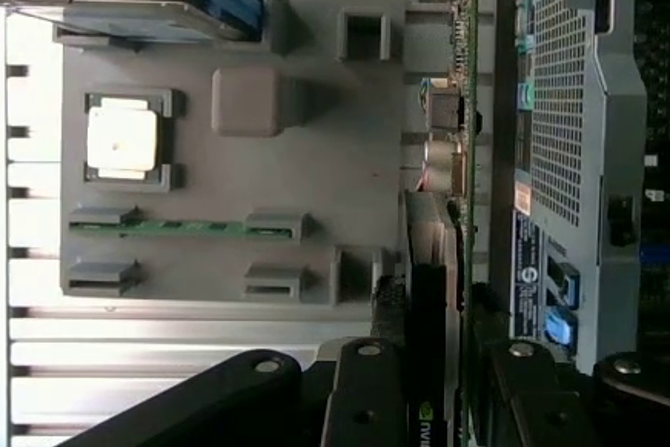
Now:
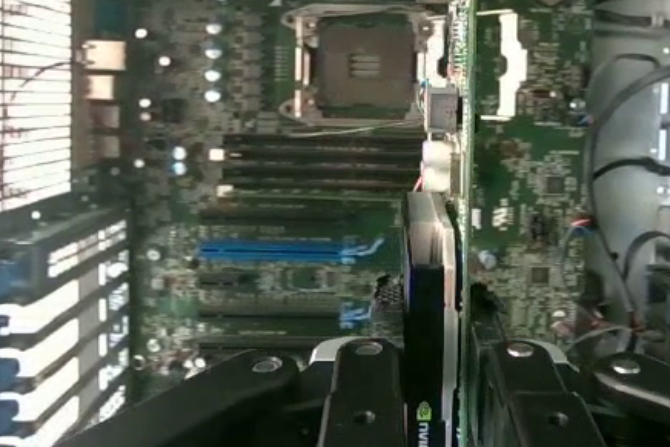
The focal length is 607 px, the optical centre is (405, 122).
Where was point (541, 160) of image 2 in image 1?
out of view
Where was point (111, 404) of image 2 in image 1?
hidden
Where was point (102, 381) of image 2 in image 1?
hidden
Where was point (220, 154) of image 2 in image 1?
[654, 160]
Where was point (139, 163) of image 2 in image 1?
hidden
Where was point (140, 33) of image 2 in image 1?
hidden
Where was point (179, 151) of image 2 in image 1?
hidden
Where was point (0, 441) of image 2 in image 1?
hidden
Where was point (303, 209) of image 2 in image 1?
out of view
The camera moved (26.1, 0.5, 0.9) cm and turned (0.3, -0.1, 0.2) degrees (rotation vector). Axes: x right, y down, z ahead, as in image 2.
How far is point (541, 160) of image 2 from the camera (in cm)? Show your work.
Same point in image 1: out of view, so can't triangulate
Depth ≈ 38.3 cm
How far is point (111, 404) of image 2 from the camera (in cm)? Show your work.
Same point in image 1: hidden, so can't triangulate
Depth ≈ 35.3 cm
